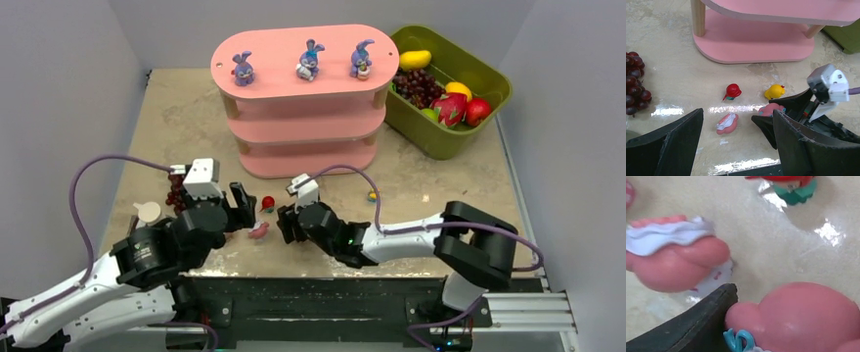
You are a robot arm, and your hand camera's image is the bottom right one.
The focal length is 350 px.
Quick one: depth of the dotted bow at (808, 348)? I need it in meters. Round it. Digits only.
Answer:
0.10
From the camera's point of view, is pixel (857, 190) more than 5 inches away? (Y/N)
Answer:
Y
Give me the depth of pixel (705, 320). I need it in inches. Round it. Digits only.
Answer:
4
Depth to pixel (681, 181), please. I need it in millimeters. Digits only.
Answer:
247
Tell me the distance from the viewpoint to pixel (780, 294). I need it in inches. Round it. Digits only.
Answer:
4
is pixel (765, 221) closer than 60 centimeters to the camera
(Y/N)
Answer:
Y
